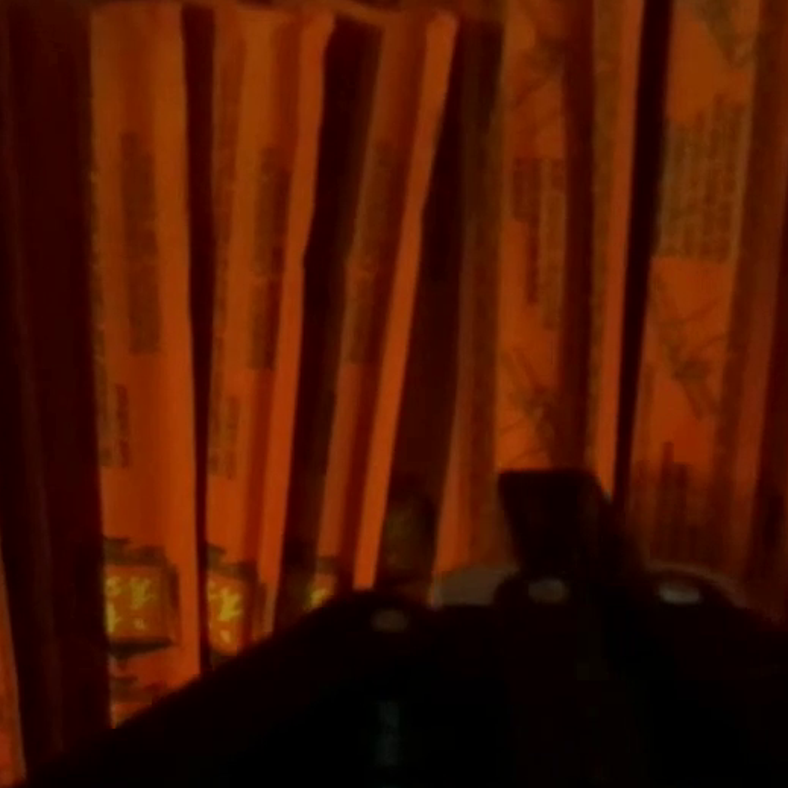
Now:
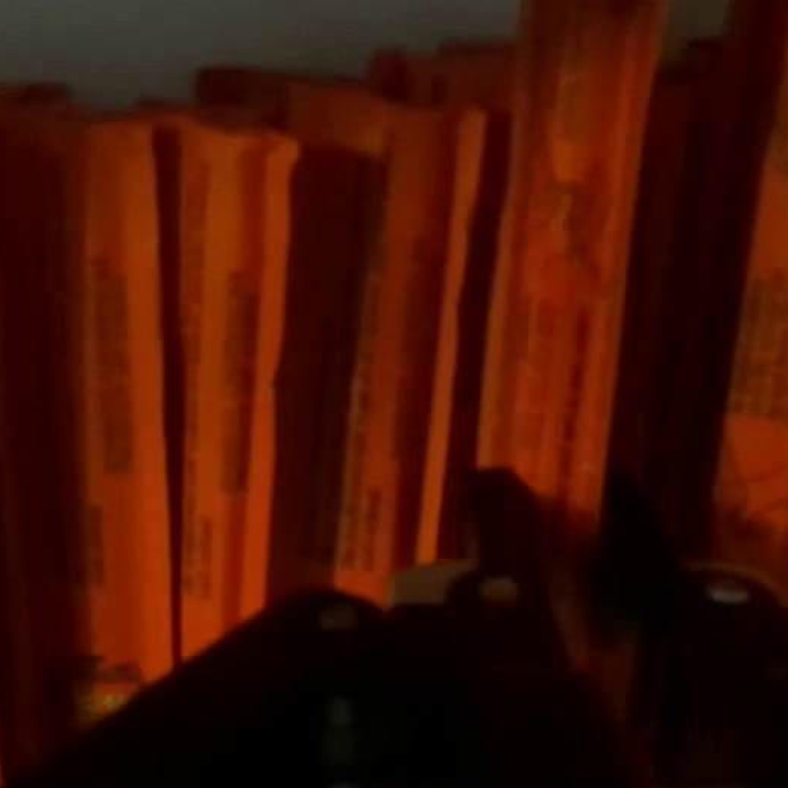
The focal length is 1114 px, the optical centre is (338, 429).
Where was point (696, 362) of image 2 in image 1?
[646, 201]
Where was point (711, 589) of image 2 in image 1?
on the gripper
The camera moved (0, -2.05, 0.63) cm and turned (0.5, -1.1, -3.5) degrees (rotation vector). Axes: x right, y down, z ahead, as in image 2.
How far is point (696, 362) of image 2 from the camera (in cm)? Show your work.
Same point in image 1: (646, 201)
Lens distortion: small
Without the rotation = (646, 201) rotated by (-0.5, 1.1, 3.5) degrees = (682, 230)
Disparity in y = 230 - 362 = -132 px
Pixels from centre = 230 - 429 = -199 px
Depth = (focal length * move down - pixels from centre * move ahead) / disparity = (1114 * (-2.05) - (-199) * 0.63) / (-132) = (-2283.7 - (-125.37)) / (-132) = -2158.33 / (-132) = 16.4 cm
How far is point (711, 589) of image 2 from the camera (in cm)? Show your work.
Same point in image 1: it moves with the camera, so can't triangulate
Estimated depth: about 12.7 cm
